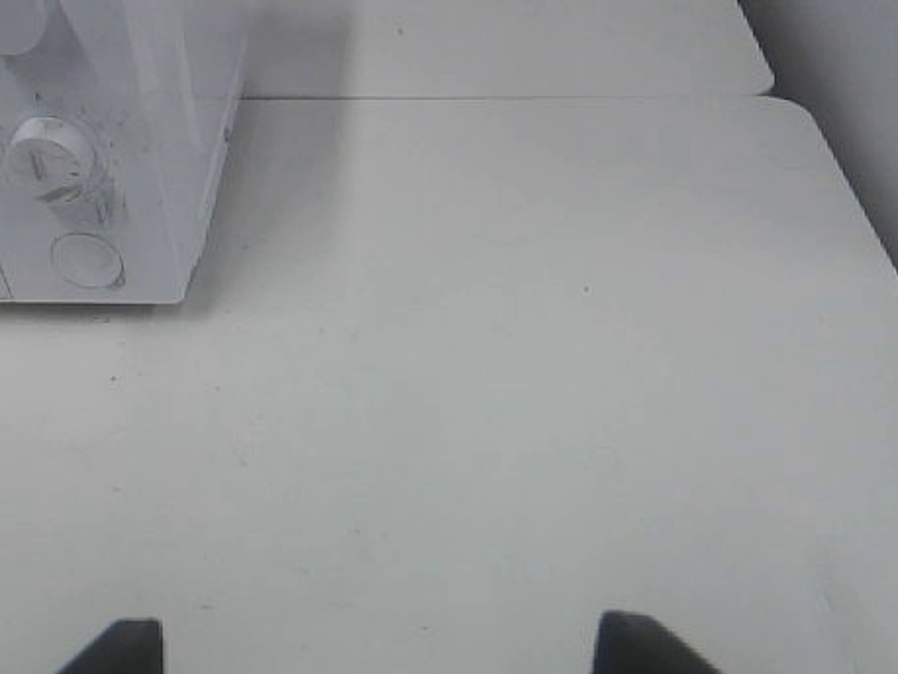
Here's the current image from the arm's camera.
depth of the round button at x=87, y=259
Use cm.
From where the picture was taken, the round button at x=87, y=259 is about 50.8 centimeters away.
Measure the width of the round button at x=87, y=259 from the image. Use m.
The physical width of the round button at x=87, y=259 comes out to 0.034 meters.
